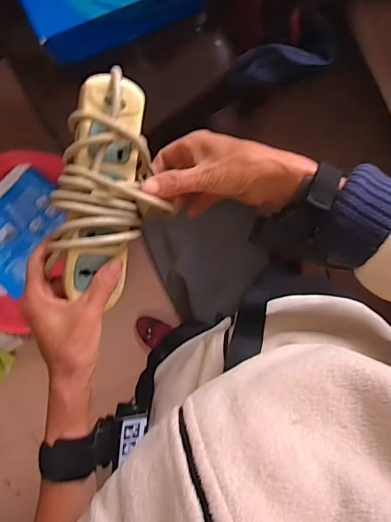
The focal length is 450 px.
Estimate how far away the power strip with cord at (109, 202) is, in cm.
40.3
